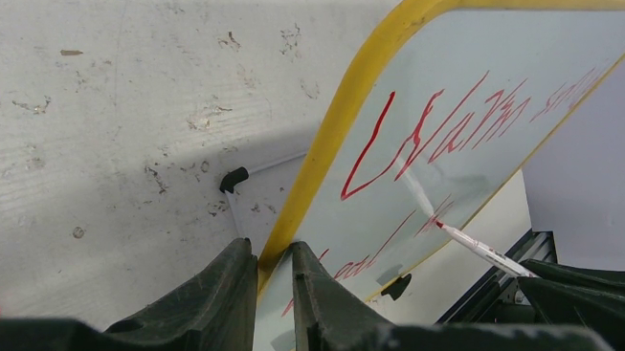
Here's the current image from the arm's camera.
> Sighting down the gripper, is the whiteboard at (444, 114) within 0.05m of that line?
nope
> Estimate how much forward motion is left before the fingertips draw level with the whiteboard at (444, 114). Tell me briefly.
Roughly 0.041m ahead of the tips.
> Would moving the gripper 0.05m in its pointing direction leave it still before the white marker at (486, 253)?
yep
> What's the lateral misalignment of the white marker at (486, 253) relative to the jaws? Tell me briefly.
Should be 0.158m right.
